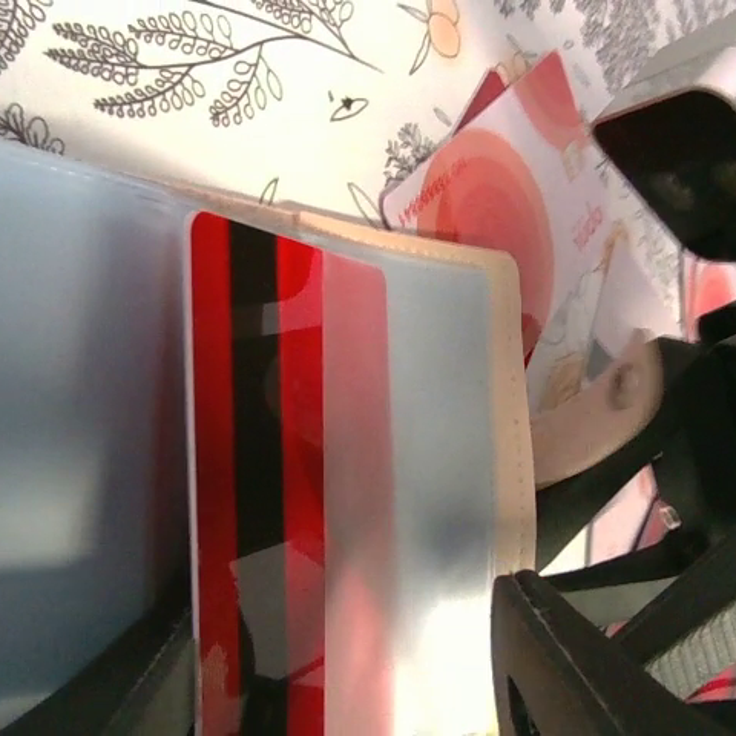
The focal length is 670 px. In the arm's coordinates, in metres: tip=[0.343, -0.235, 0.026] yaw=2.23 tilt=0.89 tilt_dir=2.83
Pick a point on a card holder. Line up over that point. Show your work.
Card holder: at (428, 385)
Where the gripper would land: (300, 583)
Gap right in the picture ≈ 0.036 m
Gap up in the picture ≈ 0.032 m
Picture right, in the arm's axes = (cos(yaw), sin(yaw)) = (cos(2.23), sin(2.23)) = (-0.612, 0.790)
Picture up, in the arm's axes = (-sin(yaw), cos(yaw)) = (-0.790, -0.612)
Move = gap right × picture right + gap up × picture up = 0.036 × (-0.612, 0.790) + 0.032 × (-0.790, -0.612) = (-0.047, 0.009) m
Target = tip + move = (0.343, -0.235) + (-0.047, 0.009) = (0.296, -0.226) m
Length of the move = √((-0.047)² + 0.009²) = 0.048 m
Lined up before the move (within 0.02 m)? 0.048 ≥ 0.02, so no
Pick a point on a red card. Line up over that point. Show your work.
Red card: at (255, 462)
Where the gripper would land: (300, 583)
Gap right in the picture ≈ -0.010 m
Gap up in the picture ≈ 0.022 m
Picture right, in the arm's axes = (cos(yaw), sin(yaw)) = (cos(2.23), sin(2.23)) = (-0.612, 0.790)
Picture up, in the arm's axes = (-sin(yaw), cos(yaw)) = (-0.790, -0.612)
Move = gap right × picture right + gap up × picture up = -0.010 × (-0.612, 0.790) + 0.022 × (-0.790, -0.612) = (-0.011, -0.021) m
Target = tip + move = (0.343, -0.235) + (-0.011, -0.021) = (0.332, -0.256) m
Length of the move = √((-0.011)² + (-0.021)²) = 0.024 m
Lined up before the move (within 0.02 m)? 0.024 ≥ 0.02, so no
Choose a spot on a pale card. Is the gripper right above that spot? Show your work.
Pale card: at (489, 201)
Where the gripper would land: (300, 583)
Gap right in the picture ≈ 0.061 m
Gap up in the picture ≈ 0.073 m
Picture right, in the arm's axes = (cos(yaw), sin(yaw)) = (cos(2.23), sin(2.23)) = (-0.612, 0.790)
Picture up, in the arm's axes = (-sin(yaw), cos(yaw)) = (-0.790, -0.612)
Move = gap right × picture right + gap up × picture up = 0.061 × (-0.612, 0.790) + 0.073 × (-0.790, -0.612) = (-0.095, 0.004) m
Target = tip + move = (0.343, -0.235) + (-0.095, 0.004) = (0.248, -0.231) m
Length of the move = √((-0.095)² + 0.004²) = 0.095 m
Lined up (within 0.02 m)? 0.095 ≥ 0.02, so no
